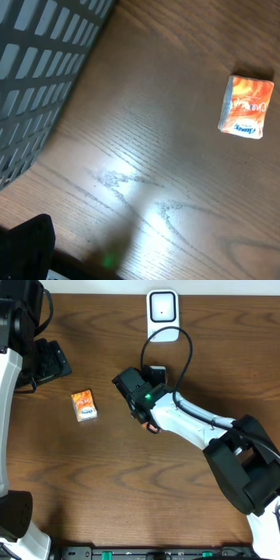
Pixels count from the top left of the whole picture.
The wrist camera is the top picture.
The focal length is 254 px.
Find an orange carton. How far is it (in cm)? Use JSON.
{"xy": [246, 105], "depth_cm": 31.5}
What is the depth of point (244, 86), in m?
0.318
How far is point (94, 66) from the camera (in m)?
0.349
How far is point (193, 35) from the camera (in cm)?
33.1
